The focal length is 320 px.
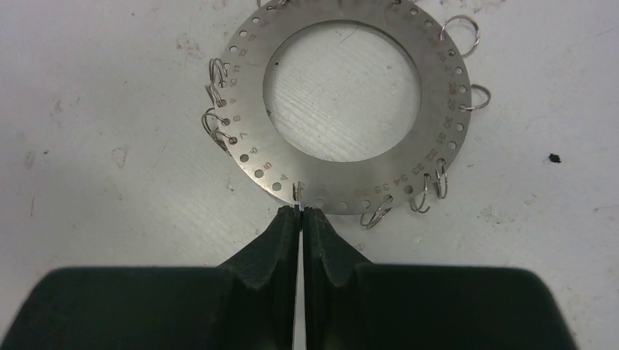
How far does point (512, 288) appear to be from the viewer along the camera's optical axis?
32 mm

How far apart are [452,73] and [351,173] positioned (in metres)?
0.080

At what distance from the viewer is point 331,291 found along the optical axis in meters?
0.054

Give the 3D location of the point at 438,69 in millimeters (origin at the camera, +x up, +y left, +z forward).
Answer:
(59, -74, 178)

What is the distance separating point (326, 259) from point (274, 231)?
29mm

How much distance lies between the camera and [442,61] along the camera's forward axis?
0.584 ft

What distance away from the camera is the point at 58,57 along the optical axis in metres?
0.201

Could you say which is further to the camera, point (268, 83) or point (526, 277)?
point (268, 83)

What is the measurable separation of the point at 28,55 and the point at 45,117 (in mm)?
43

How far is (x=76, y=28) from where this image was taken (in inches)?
7.92

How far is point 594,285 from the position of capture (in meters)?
0.169

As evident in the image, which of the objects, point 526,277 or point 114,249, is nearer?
point 526,277

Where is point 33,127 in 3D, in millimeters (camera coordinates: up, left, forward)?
(30, 173, 198)

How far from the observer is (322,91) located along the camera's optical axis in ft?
0.614

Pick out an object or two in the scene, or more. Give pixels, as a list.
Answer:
- keyring [244, 135]

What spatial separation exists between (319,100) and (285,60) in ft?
0.106

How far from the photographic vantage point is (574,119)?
0.176m

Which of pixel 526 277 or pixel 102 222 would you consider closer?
pixel 526 277
